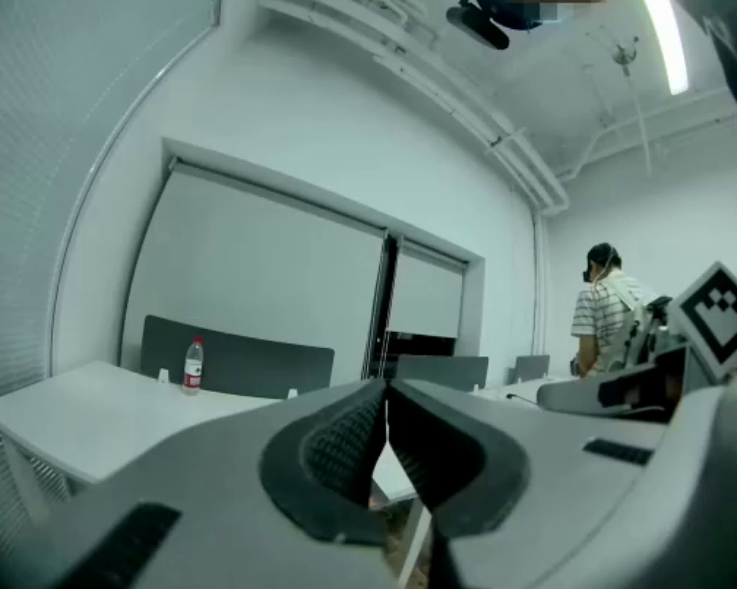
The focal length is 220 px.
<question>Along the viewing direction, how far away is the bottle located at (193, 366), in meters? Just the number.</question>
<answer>0.704</answer>
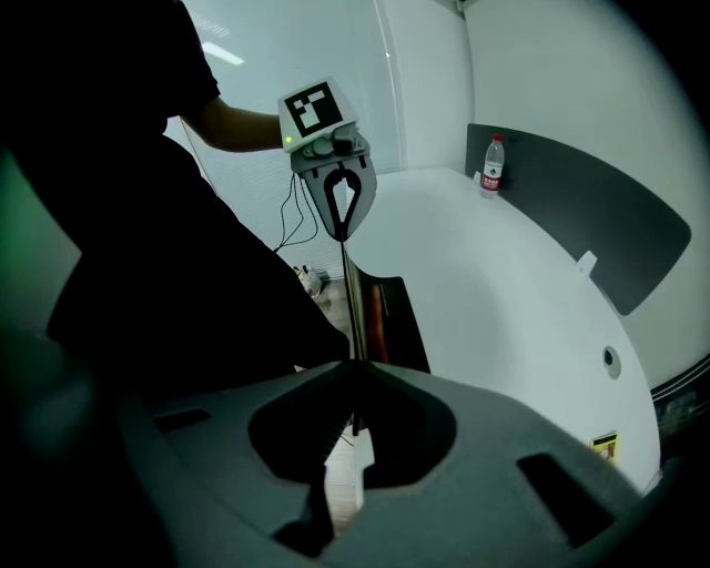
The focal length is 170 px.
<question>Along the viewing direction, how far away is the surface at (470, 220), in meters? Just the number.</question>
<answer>0.414</answer>
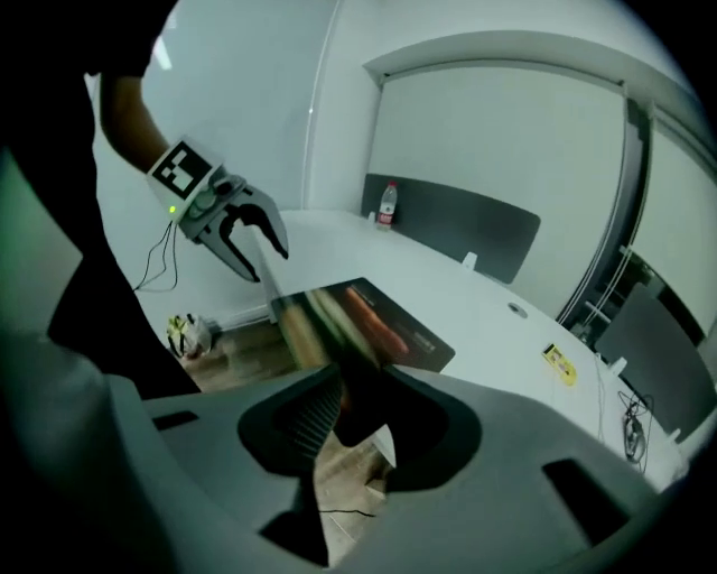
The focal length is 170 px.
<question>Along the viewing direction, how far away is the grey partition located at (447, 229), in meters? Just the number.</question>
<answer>0.576</answer>
